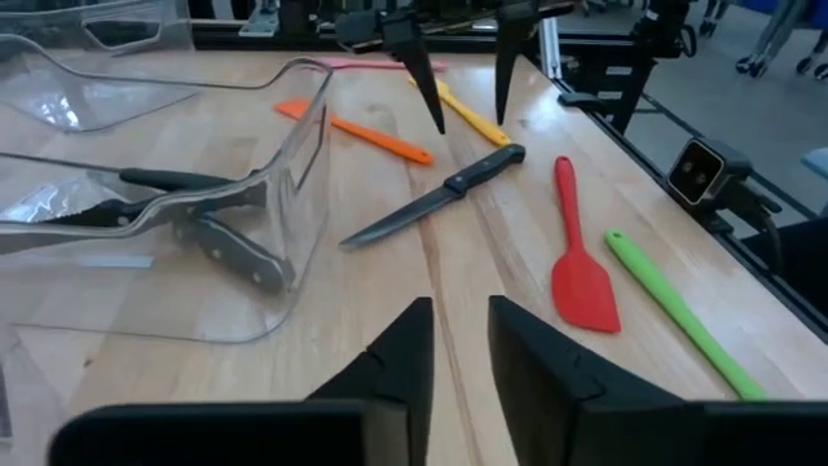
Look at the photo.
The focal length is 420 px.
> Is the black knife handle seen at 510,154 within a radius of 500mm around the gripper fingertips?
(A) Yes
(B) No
(A)
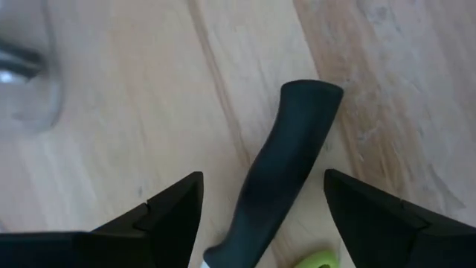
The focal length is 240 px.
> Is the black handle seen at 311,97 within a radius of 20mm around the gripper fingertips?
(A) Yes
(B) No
(B)
